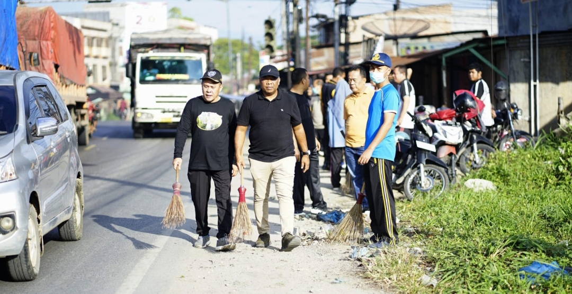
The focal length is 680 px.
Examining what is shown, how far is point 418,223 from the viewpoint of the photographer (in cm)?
765

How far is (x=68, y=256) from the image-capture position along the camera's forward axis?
22.0 feet

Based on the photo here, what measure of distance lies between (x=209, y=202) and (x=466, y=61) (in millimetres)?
14076

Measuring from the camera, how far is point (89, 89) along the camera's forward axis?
198 ft

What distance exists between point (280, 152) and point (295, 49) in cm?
1992

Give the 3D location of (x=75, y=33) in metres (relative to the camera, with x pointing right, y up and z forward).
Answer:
(-6.87, 3.72, 22.34)

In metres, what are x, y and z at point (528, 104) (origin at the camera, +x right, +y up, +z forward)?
(5.61, 0.99, 15.80)

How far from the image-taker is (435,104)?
78.0ft

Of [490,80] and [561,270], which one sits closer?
[561,270]

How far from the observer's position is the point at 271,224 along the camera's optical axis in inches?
329

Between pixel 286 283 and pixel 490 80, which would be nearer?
pixel 286 283

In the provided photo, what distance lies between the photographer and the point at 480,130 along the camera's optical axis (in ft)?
36.4

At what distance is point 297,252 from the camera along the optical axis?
22.1ft

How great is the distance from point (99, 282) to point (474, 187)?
5586mm

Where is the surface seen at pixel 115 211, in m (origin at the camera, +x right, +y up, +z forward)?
(-2.37, -0.89, 9.51)

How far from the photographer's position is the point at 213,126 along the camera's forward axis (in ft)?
22.3

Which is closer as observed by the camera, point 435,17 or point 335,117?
point 335,117

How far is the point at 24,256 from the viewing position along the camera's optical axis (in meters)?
5.52

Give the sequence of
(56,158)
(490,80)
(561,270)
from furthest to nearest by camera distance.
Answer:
(490,80) → (56,158) → (561,270)

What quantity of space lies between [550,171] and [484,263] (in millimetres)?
4920

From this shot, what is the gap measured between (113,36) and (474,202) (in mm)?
67987

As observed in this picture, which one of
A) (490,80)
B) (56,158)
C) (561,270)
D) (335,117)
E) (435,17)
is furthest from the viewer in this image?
(435,17)

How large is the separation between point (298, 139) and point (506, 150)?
5397mm
